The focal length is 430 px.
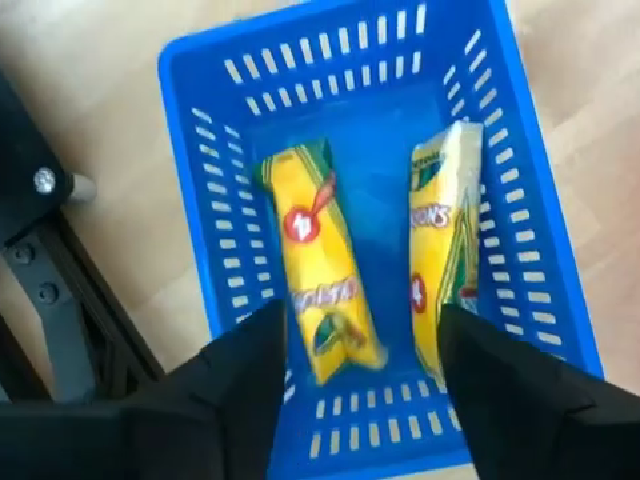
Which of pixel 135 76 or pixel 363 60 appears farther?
pixel 135 76

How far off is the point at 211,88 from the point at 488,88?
0.300ft

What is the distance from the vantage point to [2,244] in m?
0.17

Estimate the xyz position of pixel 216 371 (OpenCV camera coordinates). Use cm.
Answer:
(-1.6, 2.1, 6.8)

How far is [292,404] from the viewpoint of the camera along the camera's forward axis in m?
0.17

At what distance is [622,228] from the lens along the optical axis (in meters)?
0.17

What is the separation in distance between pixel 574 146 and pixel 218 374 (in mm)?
167

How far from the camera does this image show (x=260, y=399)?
7.7 cm

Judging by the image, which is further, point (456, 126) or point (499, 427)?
point (456, 126)

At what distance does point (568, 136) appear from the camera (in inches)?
6.75

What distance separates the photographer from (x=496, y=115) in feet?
0.45

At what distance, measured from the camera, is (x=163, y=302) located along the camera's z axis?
19.4 centimetres

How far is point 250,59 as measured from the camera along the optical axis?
143mm

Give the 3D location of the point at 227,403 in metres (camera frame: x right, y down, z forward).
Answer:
(-0.013, 0.023, 0.060)

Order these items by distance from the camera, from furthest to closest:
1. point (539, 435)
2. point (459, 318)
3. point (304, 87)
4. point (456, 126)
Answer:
point (304, 87) > point (456, 126) > point (459, 318) > point (539, 435)

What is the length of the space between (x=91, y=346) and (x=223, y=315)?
7.8 cm

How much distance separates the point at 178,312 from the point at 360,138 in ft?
0.36

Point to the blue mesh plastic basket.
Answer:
(530, 287)
